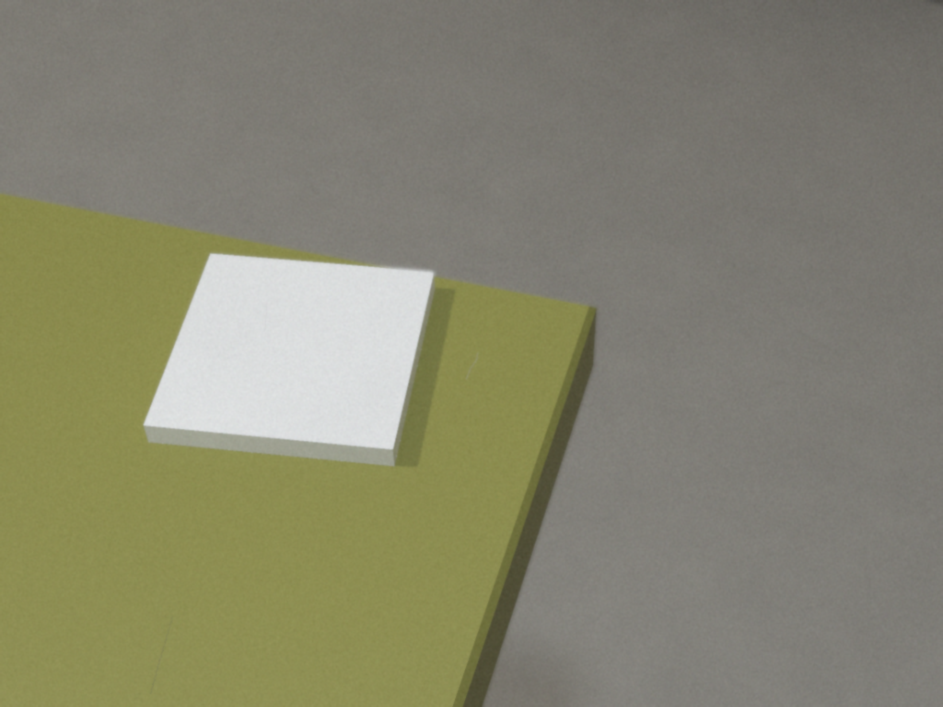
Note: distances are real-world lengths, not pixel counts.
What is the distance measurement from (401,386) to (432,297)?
4.3 cm

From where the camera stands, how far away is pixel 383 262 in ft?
4.505

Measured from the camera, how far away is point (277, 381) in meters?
0.401

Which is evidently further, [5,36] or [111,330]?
[5,36]

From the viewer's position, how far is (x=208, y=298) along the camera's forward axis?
42.5cm

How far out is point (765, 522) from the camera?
1.154 meters

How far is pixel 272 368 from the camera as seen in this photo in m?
0.405

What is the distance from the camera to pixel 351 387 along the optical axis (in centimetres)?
39.9

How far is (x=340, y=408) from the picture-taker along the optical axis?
0.394m

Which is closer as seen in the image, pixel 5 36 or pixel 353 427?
pixel 353 427

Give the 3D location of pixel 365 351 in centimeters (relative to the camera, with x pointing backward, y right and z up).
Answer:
(-40.9, -3.0, 0.1)

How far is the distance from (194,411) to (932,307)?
1050 mm

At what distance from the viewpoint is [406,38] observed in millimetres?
1628

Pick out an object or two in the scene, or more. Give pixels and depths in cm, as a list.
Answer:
- tile (295, 360): 40.7 cm

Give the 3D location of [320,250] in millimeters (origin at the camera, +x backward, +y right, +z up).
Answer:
(-1387, -147, 99)

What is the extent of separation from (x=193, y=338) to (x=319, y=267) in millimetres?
45

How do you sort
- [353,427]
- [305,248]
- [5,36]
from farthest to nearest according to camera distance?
[5,36], [305,248], [353,427]

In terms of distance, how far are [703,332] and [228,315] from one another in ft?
3.032
